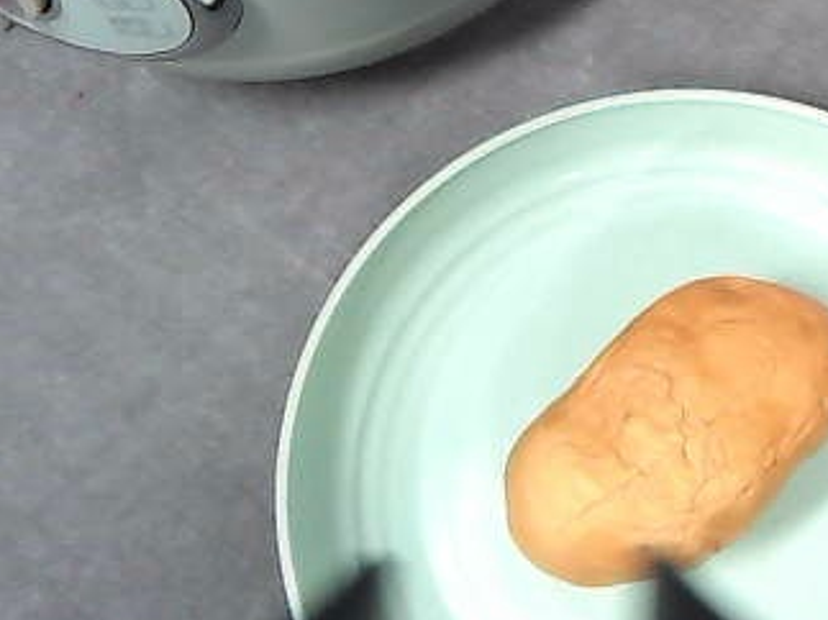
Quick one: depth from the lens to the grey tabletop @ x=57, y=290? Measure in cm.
I'd estimate 36.6 cm.
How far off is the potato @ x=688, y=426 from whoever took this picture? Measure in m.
Close to 0.253 m.
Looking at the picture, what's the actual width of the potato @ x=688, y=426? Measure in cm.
Roughly 5.1 cm.
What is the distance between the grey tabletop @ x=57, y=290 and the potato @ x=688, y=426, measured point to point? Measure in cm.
It comes to 21.6 cm.
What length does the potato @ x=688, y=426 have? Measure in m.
It measures roughly 0.088 m.
